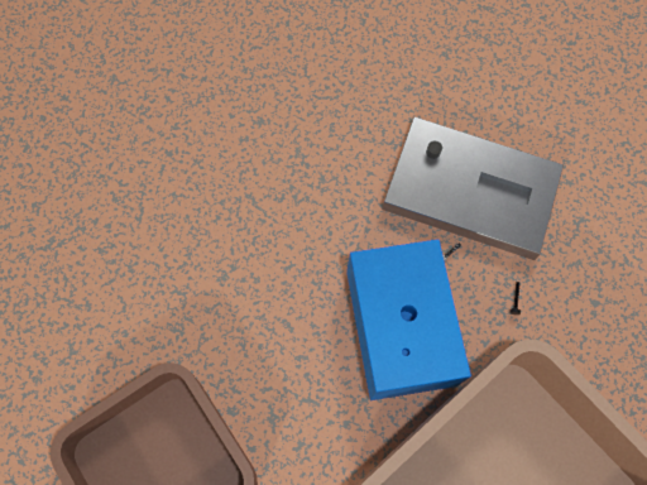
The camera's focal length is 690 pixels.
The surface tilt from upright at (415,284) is 90°.
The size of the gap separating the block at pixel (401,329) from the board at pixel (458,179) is 1 inch.
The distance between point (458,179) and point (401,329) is 5 inches.
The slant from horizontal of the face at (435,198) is 0°.
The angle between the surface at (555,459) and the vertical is 90°.
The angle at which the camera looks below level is 70°.
